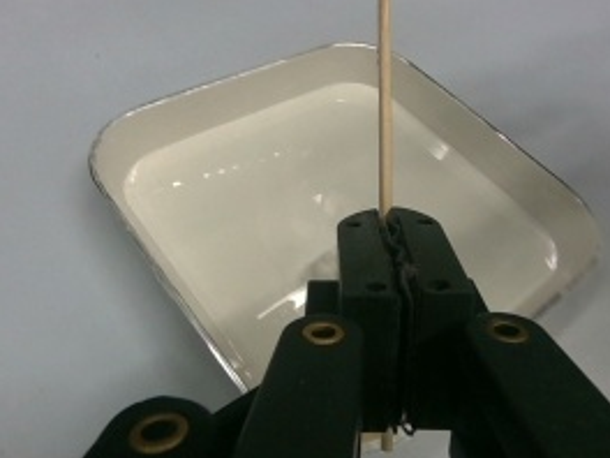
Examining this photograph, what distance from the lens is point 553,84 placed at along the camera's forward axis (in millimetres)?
273

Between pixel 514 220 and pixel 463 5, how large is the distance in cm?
17.6

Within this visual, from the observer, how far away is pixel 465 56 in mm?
279

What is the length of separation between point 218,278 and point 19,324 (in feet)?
0.201

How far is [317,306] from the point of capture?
0.284 ft

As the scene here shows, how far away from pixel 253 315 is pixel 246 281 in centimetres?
1.4

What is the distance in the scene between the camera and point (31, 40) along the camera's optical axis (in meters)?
0.245

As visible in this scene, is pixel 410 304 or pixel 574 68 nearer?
pixel 410 304

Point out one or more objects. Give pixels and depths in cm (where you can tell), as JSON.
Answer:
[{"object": "skewer", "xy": [382, 86]}, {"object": "tray", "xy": [151, 142], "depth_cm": 20.2}]

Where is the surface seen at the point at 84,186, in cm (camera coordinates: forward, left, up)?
(19.5, 8.3, 1.6)

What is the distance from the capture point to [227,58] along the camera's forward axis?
0.829 ft

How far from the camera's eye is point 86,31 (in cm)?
25.4

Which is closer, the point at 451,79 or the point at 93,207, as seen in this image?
the point at 93,207

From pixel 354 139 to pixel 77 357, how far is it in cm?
13.8

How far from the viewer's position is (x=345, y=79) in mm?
245

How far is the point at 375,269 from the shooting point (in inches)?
3.32

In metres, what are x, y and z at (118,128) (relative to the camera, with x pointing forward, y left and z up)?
(0.190, 0.068, 0.037)

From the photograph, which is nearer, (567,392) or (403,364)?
(567,392)
